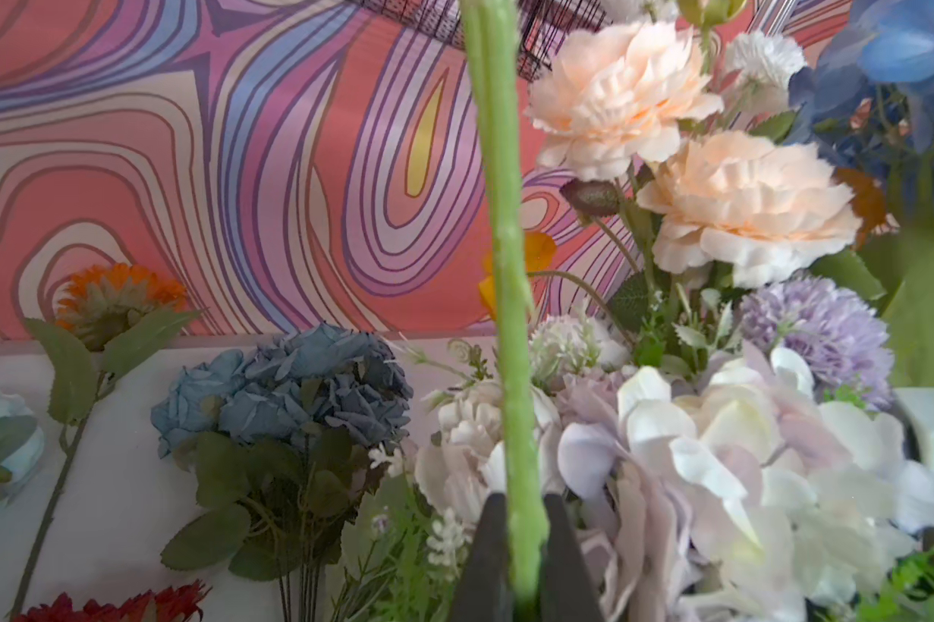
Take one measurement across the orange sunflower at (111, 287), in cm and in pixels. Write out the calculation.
Real size ≈ 5.8 cm
Opposite edges: (101, 266), (130, 327)
Size in pixels = √((130 − 101)² + (327 − 266)²) = 68 px
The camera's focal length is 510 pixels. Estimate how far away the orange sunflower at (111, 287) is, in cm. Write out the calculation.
Depth = focal length × real size / size in pixels = 510 × 5.8 / 68 = 43.5 cm
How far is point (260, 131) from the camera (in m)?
0.50
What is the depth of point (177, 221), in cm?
49.7
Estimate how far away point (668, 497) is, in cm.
12.6
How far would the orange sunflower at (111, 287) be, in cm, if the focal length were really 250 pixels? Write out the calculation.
Depth = focal length × real size / size in pixels = 250 × 5.8 / 68 = 21.3 cm
